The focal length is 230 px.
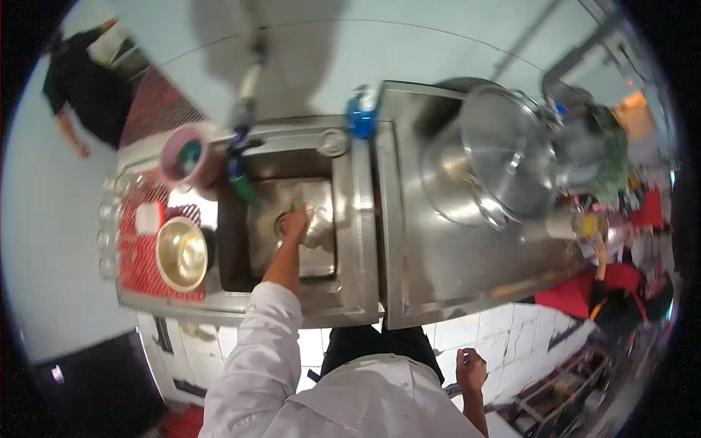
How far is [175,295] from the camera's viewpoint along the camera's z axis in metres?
0.532

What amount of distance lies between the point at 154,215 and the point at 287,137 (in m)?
0.454

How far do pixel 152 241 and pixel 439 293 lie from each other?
0.917 meters

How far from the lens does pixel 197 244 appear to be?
53.9cm

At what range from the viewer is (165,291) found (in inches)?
20.85

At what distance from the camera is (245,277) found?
78.6cm

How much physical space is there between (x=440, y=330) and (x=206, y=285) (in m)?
1.492

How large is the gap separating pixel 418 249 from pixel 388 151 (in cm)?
27.3

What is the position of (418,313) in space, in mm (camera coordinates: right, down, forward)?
(197, 253, 554)

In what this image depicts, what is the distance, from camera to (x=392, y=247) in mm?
560

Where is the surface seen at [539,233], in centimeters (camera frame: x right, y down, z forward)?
(68.7, 4.8, 57.6)

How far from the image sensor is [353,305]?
563 mm

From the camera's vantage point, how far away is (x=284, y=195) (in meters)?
1.045

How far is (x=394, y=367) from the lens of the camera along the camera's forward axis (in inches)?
13.59

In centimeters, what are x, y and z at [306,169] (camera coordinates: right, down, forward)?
(-21.1, -27.3, 119.1)

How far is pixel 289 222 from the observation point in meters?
0.615
